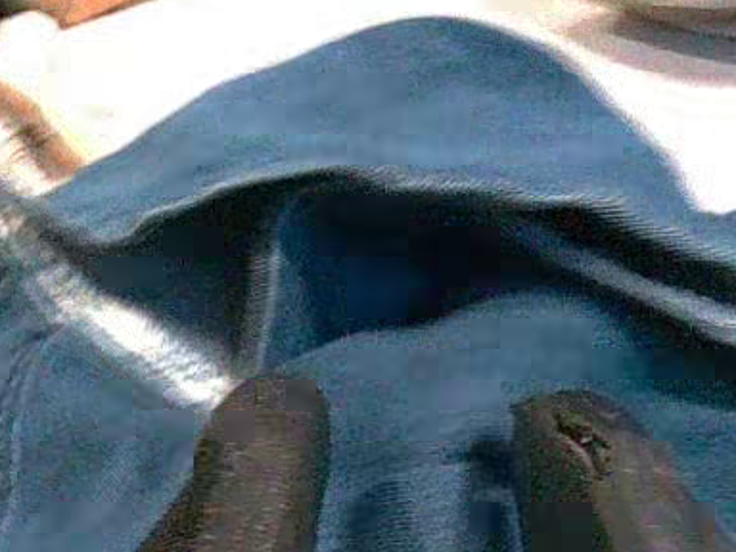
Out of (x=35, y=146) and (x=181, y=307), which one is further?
(x=35, y=146)

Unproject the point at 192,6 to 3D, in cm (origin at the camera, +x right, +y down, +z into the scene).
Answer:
(-12.6, -19.1, 57.0)

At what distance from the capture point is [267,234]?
0.16m

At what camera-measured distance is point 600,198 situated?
13.8 centimetres

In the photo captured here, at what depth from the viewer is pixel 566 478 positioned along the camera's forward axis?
7.6cm

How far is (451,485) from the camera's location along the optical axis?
0.11 m

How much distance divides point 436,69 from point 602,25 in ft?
0.91

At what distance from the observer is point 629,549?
0.06m

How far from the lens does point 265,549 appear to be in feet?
0.21

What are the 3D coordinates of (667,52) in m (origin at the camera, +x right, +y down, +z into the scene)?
(0.152, -0.112, 0.408)

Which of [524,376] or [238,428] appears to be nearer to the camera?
[238,428]

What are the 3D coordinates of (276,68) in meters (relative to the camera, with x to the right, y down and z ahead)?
(-0.026, -0.058, 0.224)

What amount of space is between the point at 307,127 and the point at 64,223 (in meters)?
0.06

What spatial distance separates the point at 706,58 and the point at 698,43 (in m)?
0.02

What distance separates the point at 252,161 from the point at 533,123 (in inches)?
2.72

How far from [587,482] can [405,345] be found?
73 millimetres

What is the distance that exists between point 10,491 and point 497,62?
0.16 m

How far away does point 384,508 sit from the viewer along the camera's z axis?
11.0 centimetres

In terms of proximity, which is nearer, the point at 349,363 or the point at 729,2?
the point at 349,363

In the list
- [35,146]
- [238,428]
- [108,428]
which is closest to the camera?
[238,428]

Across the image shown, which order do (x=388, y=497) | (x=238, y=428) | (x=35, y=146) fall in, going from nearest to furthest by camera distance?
(x=238, y=428) → (x=388, y=497) → (x=35, y=146)

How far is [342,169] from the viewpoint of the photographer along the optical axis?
0.513 feet

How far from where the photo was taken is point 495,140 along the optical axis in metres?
0.18
